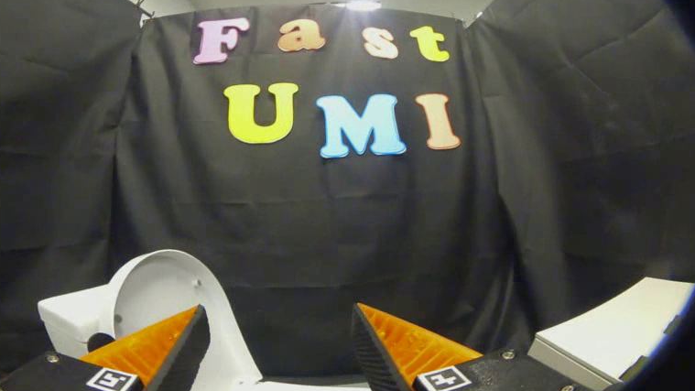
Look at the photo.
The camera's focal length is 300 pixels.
[request] At what distance from the camera does the toilet lid near (168, 300) appear (mm)?
[reply] 431
[request] Find the distance between the surface at (282, 115) and the tank near (73, 318). [mm]
[reply] 1198
[request] Tell me by how much the surface at (282, 115) is farther from the camera than the tank near (73, 318). [mm]
[reply] 1034
